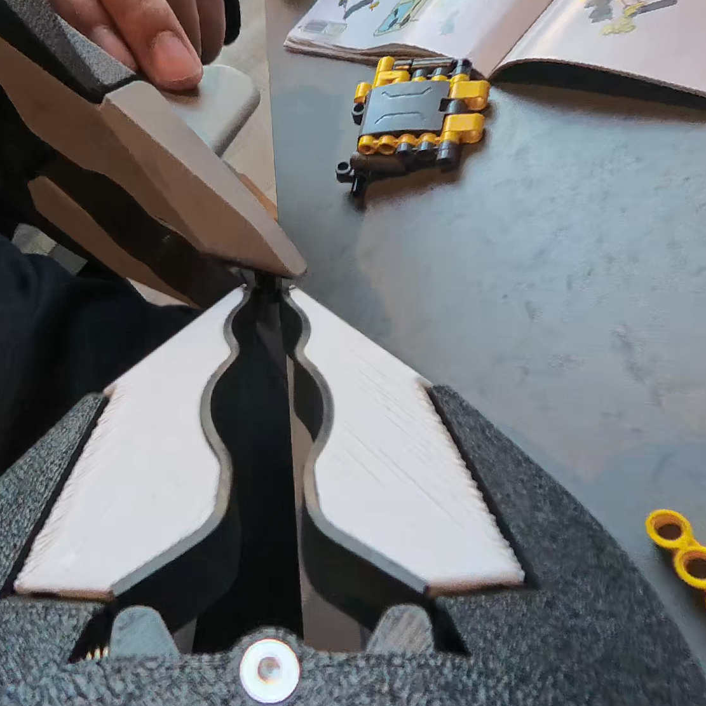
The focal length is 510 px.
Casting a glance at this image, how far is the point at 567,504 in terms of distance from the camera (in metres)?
0.081

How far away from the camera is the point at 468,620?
0.064 meters

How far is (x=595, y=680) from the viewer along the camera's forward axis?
0.060 m

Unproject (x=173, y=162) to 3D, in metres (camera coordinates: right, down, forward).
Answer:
(-0.046, -0.048, 0.121)

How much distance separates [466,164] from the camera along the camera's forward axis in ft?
0.677

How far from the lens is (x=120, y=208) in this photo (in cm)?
15.7

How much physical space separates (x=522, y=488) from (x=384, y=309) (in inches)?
4.75

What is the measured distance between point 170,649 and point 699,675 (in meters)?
0.058

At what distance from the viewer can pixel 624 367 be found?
145 millimetres

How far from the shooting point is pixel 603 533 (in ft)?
0.257

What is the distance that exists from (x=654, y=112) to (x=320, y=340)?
13.7 cm

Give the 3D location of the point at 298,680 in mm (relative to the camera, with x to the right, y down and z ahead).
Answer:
(-6, 33, 52)

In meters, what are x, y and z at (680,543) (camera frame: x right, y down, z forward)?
(0.064, 0.038, 0.117)

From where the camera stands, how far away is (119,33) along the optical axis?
137mm

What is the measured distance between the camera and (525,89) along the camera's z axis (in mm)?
208
